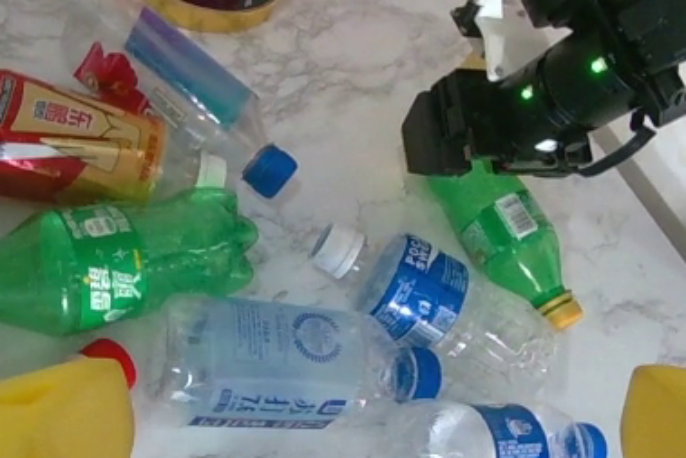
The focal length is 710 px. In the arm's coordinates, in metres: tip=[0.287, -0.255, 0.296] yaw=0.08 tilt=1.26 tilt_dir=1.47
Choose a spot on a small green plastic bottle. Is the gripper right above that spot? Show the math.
Small green plastic bottle: pixel (504, 221)
Going straight down, the gripper lands: below the image
Gap right in the image ~ 0.224 m
Gap up in the image ~ 0.257 m
Image right, in the arm's axes = (cos(yaw), sin(yaw)) = (cos(0.08), sin(0.08)) = (0.997, 0.080)
Image up, in the arm's axes = (-sin(yaw), cos(yaw)) = (-0.080, 0.997)
Move = gap right * image right + gap up * image up = 0.224 * (0.997, 0.080) + 0.257 * (-0.080, 0.997) = (0.203, 0.274) m
Goal = tip + move = (0.287, -0.255) + (0.203, 0.274) = (0.490, 0.019) m
Length of the move = sqrt(0.203**2 + 0.274**2) = 0.341 m
Lined up (within 0.02 m)? 0.341 >= 0.02, so no
